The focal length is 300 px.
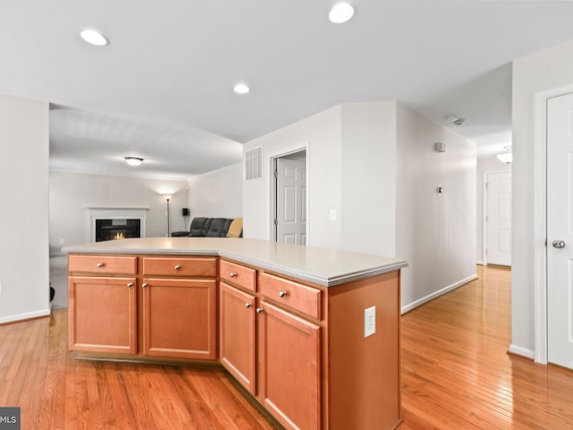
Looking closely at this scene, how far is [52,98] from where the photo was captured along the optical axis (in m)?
3.03

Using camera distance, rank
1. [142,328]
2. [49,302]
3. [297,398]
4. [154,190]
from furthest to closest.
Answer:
[154,190], [49,302], [142,328], [297,398]

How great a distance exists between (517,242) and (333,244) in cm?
162

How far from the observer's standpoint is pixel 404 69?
2569 mm

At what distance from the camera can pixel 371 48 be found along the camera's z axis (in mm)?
2241

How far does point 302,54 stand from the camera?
2.31 meters

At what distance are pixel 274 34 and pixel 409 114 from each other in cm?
206

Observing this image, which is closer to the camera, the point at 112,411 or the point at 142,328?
the point at 112,411

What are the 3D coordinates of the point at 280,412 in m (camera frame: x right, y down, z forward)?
(-0.03, 0.96, 1.45)

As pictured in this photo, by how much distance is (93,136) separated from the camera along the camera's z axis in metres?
4.68

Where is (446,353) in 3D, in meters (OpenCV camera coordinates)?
(1.28, 1.12, 2.46)

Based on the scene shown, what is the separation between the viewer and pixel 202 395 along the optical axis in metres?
1.80

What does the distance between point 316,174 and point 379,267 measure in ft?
7.58

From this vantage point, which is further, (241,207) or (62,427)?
(241,207)

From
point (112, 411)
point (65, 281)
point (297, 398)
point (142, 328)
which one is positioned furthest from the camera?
point (65, 281)

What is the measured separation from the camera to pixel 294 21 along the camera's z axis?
1917mm

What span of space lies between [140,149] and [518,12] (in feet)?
18.5

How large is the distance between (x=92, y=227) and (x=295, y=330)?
871 centimetres

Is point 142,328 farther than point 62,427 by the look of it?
Yes

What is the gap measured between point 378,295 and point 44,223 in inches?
139

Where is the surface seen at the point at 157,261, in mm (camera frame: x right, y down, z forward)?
(-905, 324, 2039)

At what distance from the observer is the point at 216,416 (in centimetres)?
161

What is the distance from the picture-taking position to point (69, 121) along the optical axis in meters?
3.88
